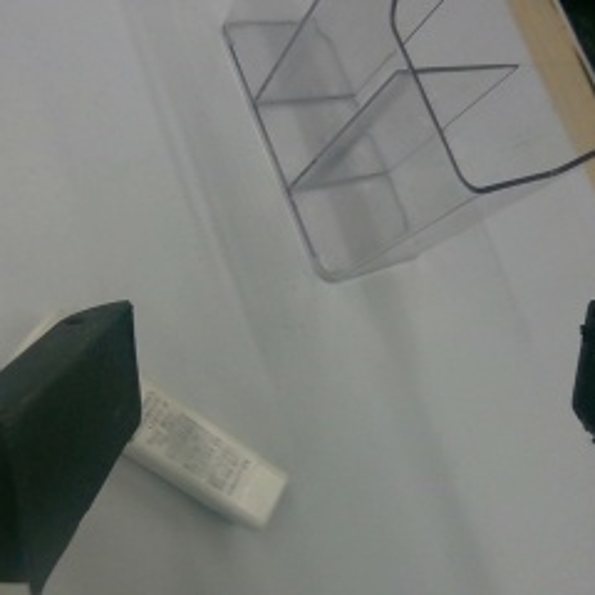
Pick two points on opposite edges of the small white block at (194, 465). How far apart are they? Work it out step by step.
Real size ≈ 2.0 cm
Opposite edges: (181, 488), (218, 429)
Size in pixels = √((218 - 181)² + (488 - 429)²) = 70 px
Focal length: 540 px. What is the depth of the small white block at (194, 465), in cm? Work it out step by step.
Depth = focal length × real size / size in pixels = 540 × 2.0 / 70 = 15.4 cm
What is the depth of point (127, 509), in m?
0.17
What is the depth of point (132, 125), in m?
0.20
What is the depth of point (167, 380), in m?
0.18
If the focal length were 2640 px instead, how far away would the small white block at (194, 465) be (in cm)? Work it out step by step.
Depth = focal length × real size / size in pixels = 2640 × 2.0 / 70 = 75.4 cm
